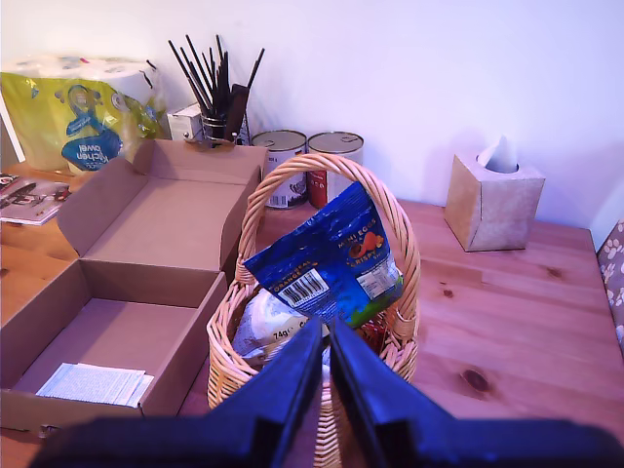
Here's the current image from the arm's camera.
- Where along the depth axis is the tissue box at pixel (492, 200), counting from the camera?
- Around 63.8 centimeters
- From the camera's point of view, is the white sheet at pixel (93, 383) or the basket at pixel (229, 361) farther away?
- The white sheet
